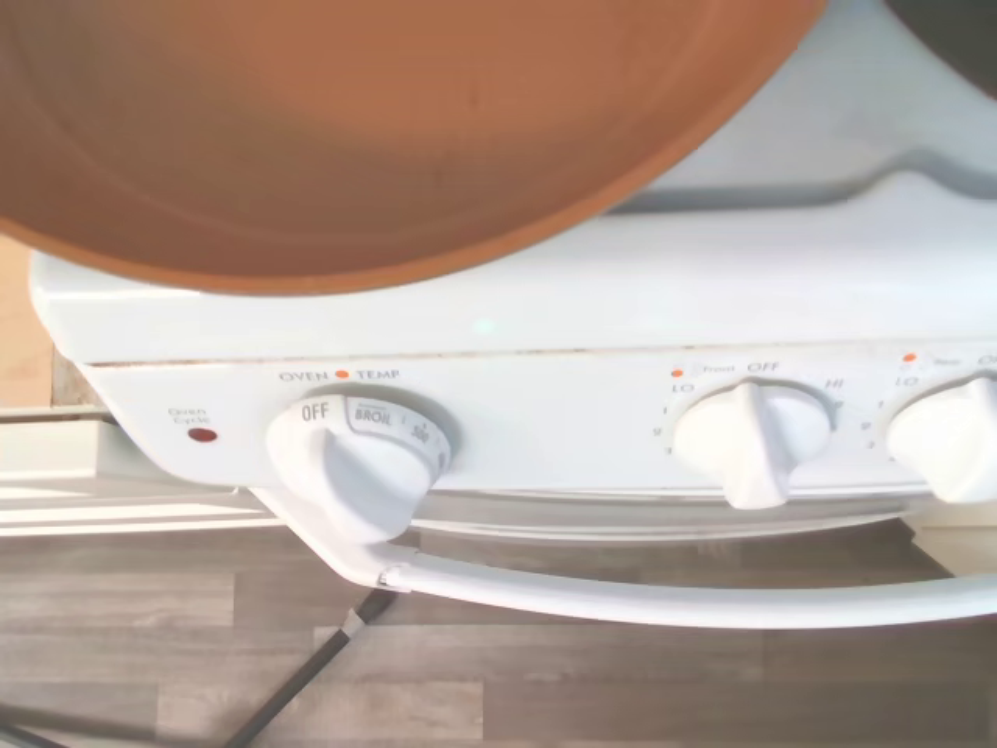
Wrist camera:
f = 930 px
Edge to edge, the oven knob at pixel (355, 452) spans 0.05m.
